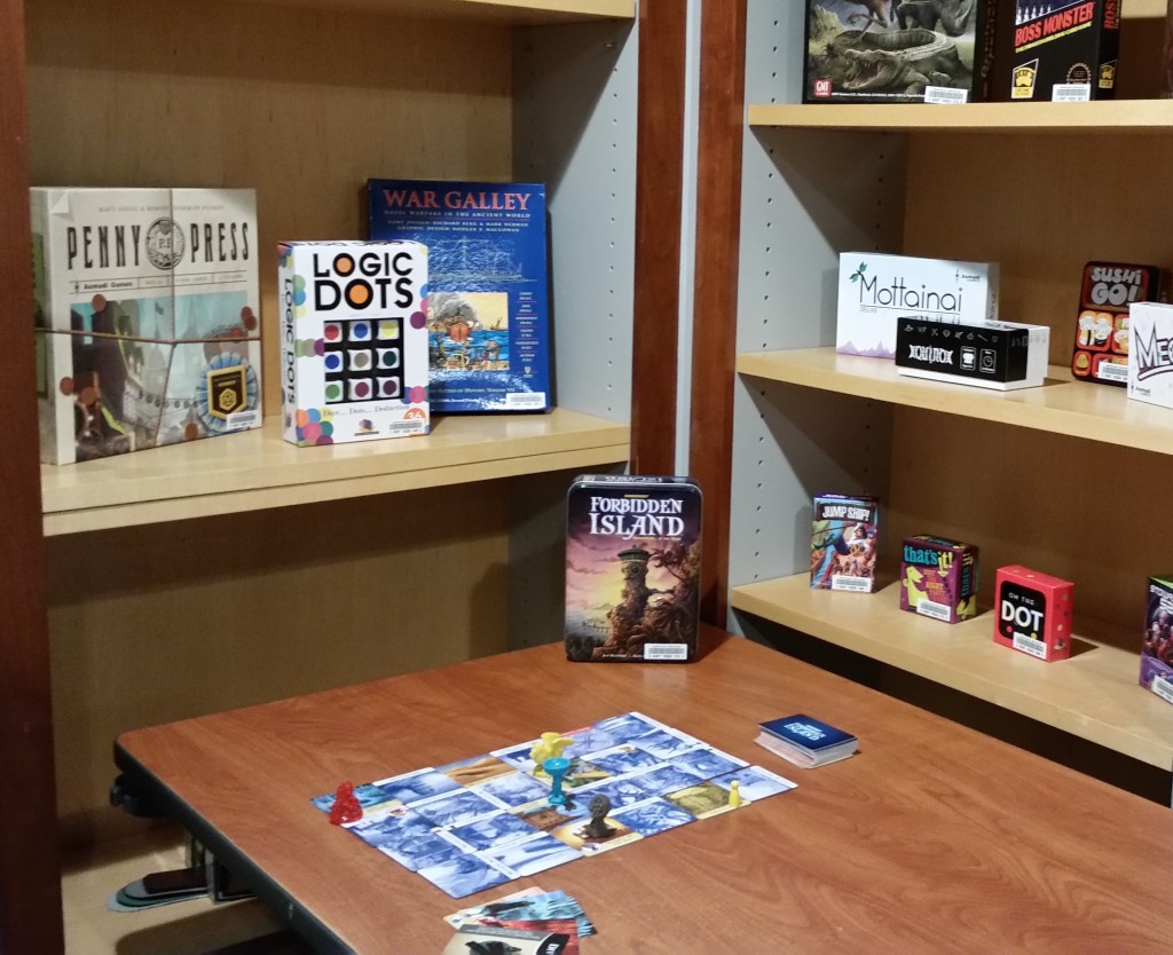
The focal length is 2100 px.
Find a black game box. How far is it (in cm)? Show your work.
Pixel: (634, 568)
Edge pixels: (631, 660), (634, 476)
Apparent size = sqrt((634 - 631)**2 + (660 - 476)**2) = 184 px
True size ~ 21.9 cm
Distance from the camera = focal length * true size / apparent size = 2100 * 21.9 / 184 = 249.9 cm
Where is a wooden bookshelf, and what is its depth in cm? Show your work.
Pixel: (319, 470)
Edge pixels: (46, 497), (628, 432)
Apparent size = sqrt((628 - 46)**2 + (497 - 432)**2) = 586 px
True size ~ 69.0 cm
Distance from the camera = focal length * true size / apparent size = 2100 * 69.0 / 586 = 247.3 cm
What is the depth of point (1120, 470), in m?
2.596
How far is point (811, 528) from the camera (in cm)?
281.5
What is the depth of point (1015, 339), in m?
2.404
